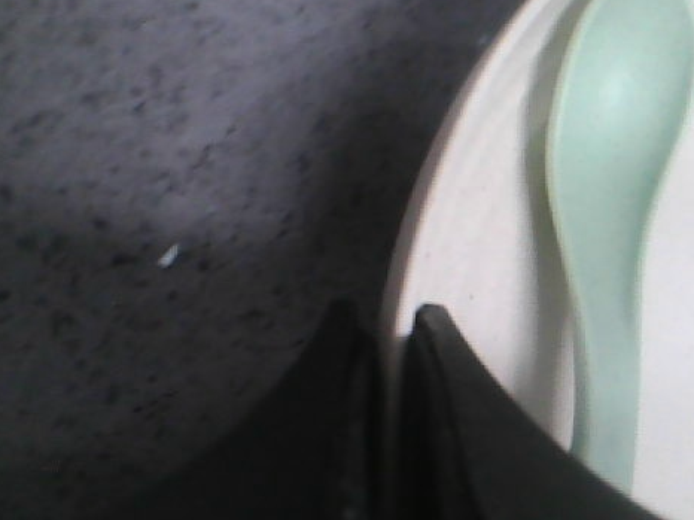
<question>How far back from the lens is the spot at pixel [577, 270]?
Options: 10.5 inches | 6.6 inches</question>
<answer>6.6 inches</answer>
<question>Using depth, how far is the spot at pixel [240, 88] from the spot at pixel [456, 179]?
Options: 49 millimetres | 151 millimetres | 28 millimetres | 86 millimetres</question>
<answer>49 millimetres</answer>
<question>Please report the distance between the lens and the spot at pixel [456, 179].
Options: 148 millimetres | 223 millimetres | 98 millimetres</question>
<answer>148 millimetres</answer>
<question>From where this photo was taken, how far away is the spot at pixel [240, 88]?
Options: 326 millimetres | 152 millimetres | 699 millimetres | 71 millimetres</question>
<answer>152 millimetres</answer>
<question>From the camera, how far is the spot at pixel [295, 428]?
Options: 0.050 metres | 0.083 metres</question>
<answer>0.083 metres</answer>
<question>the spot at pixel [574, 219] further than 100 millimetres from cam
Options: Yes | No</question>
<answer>Yes</answer>
